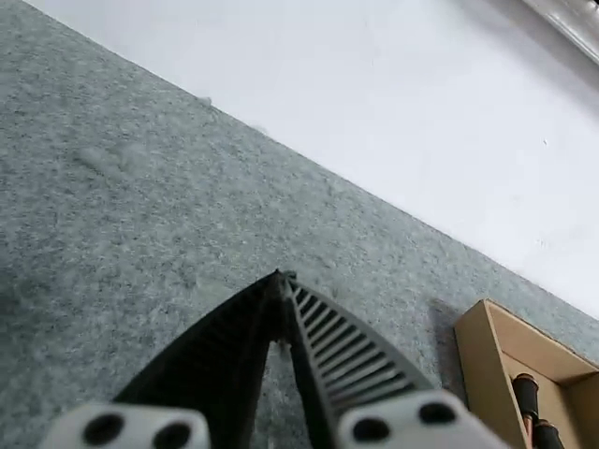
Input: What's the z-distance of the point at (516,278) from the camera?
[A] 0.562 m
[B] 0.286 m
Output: A
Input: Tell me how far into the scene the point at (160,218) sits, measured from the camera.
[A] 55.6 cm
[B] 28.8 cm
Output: B
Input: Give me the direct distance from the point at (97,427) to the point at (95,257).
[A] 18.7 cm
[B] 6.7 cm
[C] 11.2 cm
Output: A
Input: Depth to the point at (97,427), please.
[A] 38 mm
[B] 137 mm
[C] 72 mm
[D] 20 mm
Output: C
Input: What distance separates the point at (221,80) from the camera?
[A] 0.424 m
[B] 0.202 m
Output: A
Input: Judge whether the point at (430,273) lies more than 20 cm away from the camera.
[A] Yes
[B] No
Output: A
